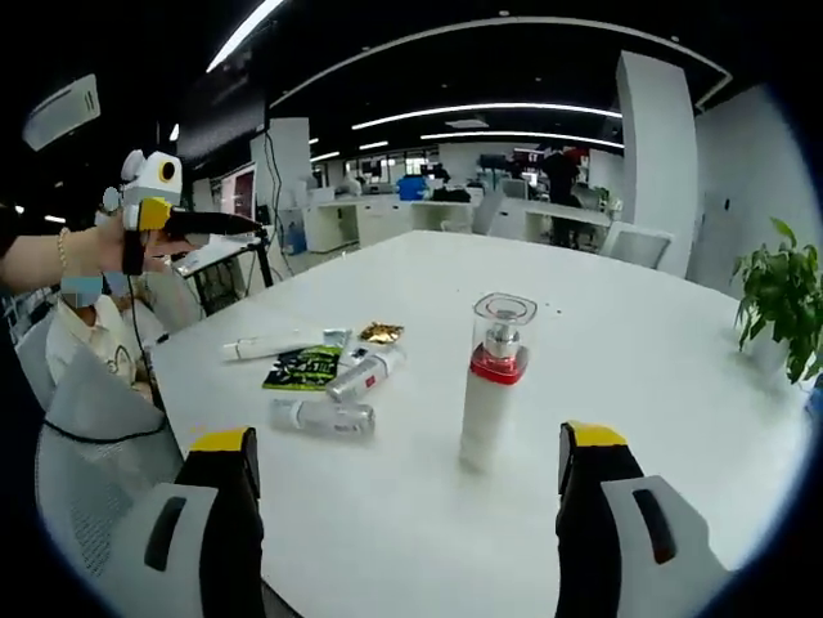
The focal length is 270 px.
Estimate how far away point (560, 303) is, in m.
0.52
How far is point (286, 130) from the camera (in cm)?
363.8
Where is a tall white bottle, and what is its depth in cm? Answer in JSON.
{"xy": [498, 361], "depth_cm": 17.4}
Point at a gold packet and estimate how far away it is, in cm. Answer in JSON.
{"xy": [376, 334], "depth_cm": 46.2}
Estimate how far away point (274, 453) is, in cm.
24.9
